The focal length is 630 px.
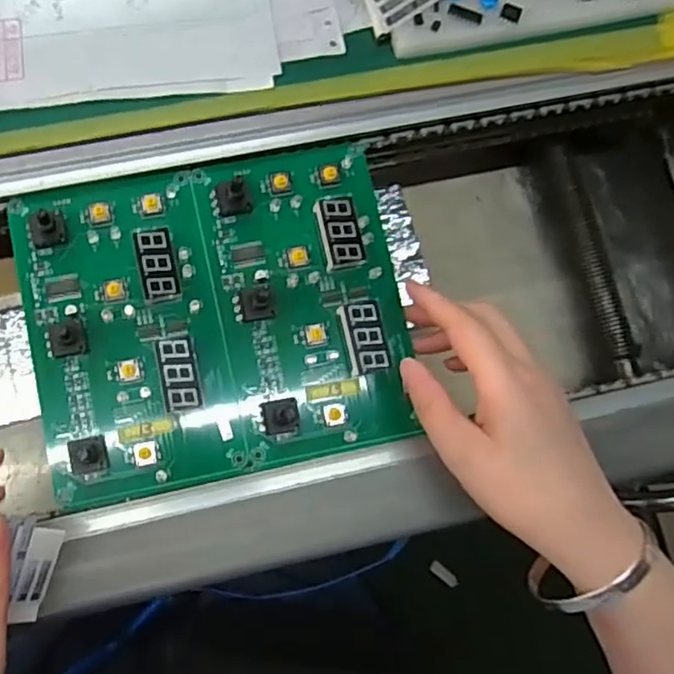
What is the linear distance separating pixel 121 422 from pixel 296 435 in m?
0.09

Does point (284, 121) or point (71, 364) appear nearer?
point (71, 364)

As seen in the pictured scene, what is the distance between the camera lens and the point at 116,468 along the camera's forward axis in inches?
12.03

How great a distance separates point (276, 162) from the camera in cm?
36.2

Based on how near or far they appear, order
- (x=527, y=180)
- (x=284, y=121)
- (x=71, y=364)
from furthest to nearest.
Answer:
(x=527, y=180)
(x=284, y=121)
(x=71, y=364)

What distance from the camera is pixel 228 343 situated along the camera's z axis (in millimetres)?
335

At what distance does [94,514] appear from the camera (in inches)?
11.72

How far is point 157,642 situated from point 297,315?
0.822 feet

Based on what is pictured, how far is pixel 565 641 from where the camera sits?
16.19 inches

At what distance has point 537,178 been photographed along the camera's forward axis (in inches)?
20.07

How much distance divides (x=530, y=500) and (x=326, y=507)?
0.311 ft

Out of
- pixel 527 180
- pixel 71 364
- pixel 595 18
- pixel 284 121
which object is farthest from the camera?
pixel 527 180

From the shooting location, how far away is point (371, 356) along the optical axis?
1.121 feet

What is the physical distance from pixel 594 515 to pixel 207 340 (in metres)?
0.20

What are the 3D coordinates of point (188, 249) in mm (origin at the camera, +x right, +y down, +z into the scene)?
(-84, -47, 338)

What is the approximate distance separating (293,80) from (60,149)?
13.3 centimetres

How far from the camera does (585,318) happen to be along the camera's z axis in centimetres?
50.2

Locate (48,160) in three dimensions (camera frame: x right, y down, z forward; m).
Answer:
(-0.155, -0.094, 0.317)

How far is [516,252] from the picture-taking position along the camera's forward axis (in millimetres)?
511

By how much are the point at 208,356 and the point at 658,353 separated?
1.156 ft

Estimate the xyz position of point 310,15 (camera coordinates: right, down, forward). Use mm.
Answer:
(-20, -180, 367)

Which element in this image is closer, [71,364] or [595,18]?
[71,364]
